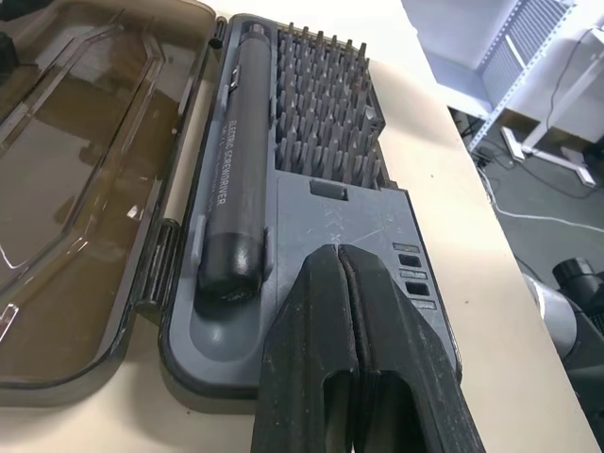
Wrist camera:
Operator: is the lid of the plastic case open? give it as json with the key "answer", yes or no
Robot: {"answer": "yes"}
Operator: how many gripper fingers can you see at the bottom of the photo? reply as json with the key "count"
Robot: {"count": 2}
Operator: What's the depth to the surface at <22, 411>? Give it in inches. Reply in plain English.
Robot: I'd estimate 3.1 inches.
Operator: Find the distance between the electric screwdriver located at <233, 170> and the camera. Give it in inches. Reply in plain English.
Robot: The electric screwdriver located at <233, 170> sits about 4.5 inches away.
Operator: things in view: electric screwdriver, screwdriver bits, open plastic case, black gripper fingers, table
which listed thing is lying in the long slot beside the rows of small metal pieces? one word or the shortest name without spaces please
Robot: screwdriver
